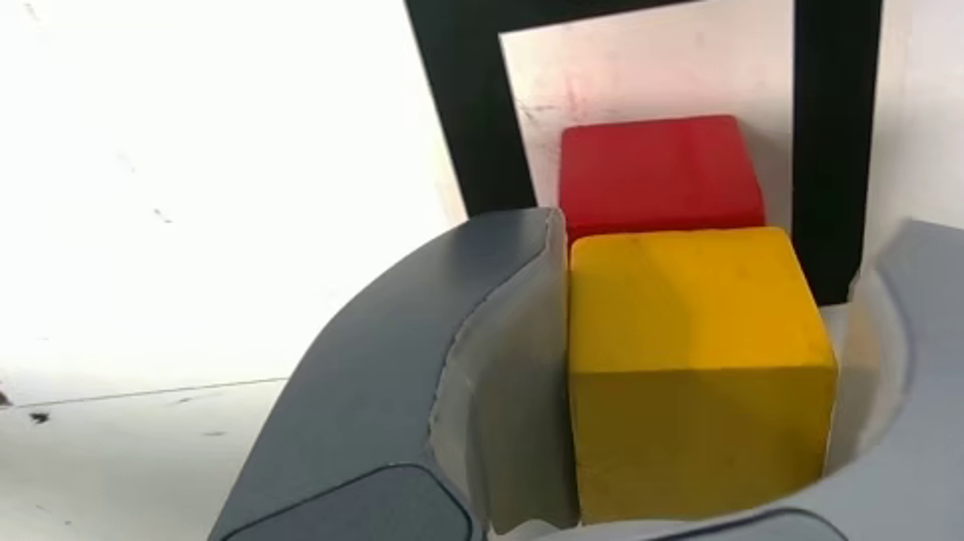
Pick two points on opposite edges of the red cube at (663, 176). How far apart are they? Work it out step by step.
Actual size: about 3.8 cm
Endpoints: (560, 185), (751, 169)
Size in the image = sqrt((751 - 560)^2 + (185 - 169)^2) = 192 px
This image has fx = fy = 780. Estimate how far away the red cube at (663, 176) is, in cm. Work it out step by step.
Depth = focal length * actual size / size in the image = 780 * 3.8 / 192 = 15.4 cm
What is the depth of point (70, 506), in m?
0.276
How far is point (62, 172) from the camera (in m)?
0.188
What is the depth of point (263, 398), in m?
0.237
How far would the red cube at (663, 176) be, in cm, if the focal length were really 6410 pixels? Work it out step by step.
Depth = focal length * actual size / size in the image = 6410 * 3.8 / 192 = 126.9 cm
